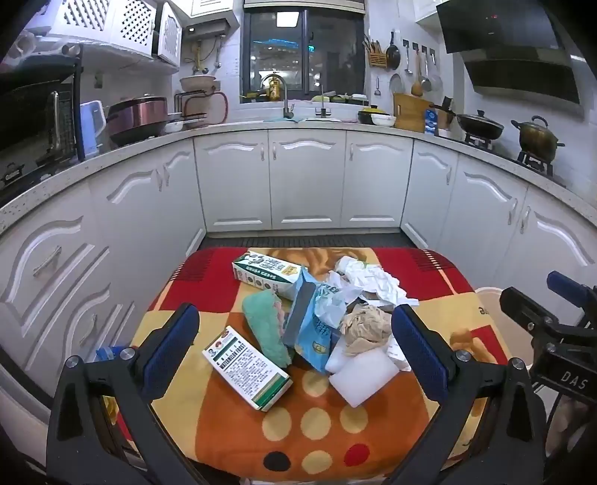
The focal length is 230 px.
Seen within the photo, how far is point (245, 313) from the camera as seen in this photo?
273 mm

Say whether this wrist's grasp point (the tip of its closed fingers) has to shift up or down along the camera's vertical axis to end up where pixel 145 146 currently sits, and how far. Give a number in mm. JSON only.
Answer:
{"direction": "up", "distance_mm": 398}

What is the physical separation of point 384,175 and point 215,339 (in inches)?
56.25

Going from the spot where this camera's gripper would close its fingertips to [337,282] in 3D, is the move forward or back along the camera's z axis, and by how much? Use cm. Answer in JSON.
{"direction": "forward", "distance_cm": 12.8}

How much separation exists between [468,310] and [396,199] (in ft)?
4.27

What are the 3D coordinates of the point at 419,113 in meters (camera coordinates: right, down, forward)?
(0.935, -0.976, 1.329)

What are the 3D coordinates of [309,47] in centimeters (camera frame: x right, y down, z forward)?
(12.2, -168.6, 143.2)

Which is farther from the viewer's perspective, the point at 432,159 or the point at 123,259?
the point at 432,159

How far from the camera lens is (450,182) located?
959 millimetres

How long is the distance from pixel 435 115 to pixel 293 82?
3.886ft

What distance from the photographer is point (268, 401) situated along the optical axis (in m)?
0.19

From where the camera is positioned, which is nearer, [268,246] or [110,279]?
[110,279]

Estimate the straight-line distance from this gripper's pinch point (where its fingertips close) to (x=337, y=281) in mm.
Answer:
140

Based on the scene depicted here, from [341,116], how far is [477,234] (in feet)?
4.34

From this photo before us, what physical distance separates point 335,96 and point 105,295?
199.4 cm

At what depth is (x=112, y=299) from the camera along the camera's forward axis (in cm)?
51.3

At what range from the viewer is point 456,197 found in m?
0.92

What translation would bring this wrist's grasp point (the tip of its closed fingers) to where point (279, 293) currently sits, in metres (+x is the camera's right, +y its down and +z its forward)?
(-0.023, 0.040, 0.215)

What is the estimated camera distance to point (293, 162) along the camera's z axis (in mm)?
1308

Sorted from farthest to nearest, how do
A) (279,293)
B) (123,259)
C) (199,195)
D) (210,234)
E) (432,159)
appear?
(210,234), (199,195), (432,159), (123,259), (279,293)

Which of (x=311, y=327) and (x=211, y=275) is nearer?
(x=311, y=327)

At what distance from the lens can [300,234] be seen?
5.165ft

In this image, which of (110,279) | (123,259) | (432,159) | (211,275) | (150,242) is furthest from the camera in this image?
(432,159)

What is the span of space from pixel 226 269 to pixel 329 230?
121.7cm

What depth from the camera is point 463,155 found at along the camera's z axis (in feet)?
2.69

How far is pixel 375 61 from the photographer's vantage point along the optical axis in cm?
134.8

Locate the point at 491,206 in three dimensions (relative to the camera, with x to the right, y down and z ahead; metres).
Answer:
(0.823, -0.156, 0.691)
